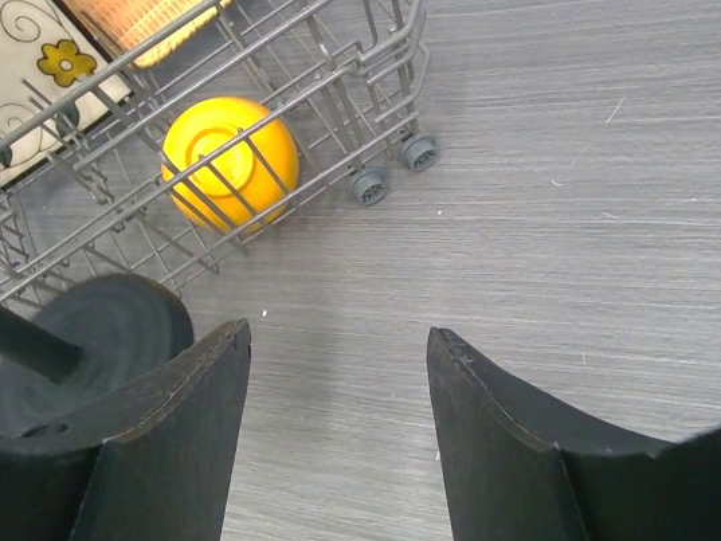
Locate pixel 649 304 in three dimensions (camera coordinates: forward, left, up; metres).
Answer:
(0.381, -0.207, -0.024)

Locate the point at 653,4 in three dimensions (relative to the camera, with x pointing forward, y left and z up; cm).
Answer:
(46.0, -25.2, 22.9)

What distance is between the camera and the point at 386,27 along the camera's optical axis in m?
0.52

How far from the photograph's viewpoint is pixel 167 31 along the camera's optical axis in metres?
0.25

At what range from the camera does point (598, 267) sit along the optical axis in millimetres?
399

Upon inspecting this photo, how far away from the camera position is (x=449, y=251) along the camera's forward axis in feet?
1.42

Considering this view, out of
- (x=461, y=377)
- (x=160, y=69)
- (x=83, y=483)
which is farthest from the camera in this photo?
(x=160, y=69)

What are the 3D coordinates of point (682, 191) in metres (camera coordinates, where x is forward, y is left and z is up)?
(0.402, -0.243, 0.060)

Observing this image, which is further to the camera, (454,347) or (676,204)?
(676,204)

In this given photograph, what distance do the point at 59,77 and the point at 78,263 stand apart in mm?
177

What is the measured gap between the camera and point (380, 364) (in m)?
0.41

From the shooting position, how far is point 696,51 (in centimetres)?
43.6

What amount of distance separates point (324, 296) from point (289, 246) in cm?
5.9

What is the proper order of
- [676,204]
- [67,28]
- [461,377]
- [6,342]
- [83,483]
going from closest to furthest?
[83,483]
[461,377]
[6,342]
[676,204]
[67,28]

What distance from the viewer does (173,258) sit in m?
0.49

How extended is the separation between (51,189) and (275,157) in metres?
0.32

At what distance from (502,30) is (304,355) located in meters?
0.35

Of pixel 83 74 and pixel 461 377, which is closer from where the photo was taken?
pixel 461 377

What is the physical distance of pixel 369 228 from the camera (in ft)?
1.49

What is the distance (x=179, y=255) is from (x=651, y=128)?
1.375 feet

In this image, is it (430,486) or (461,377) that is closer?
(461,377)

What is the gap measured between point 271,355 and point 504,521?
374 mm

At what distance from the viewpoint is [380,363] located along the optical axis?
0.41 metres
